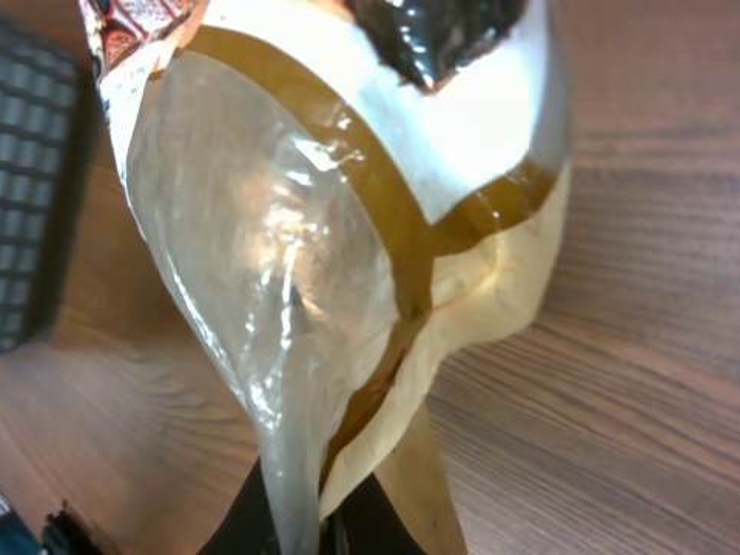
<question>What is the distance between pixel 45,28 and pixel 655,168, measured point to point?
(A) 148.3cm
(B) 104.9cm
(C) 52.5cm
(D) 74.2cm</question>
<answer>D</answer>
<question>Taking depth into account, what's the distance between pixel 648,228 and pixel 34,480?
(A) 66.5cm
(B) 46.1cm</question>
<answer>A</answer>
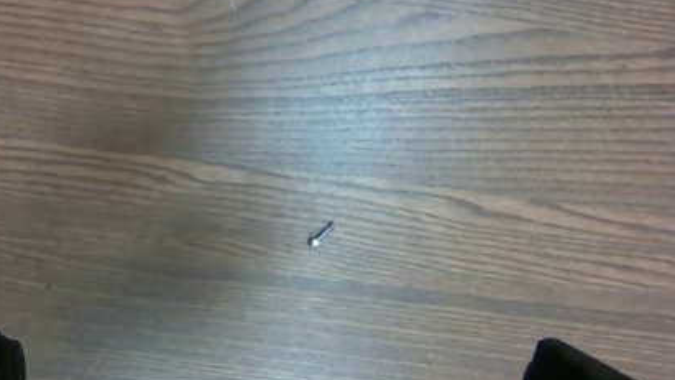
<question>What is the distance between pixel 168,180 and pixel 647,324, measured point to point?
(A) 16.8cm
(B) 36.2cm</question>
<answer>B</answer>
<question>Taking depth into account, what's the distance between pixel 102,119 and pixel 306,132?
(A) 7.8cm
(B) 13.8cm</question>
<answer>B</answer>
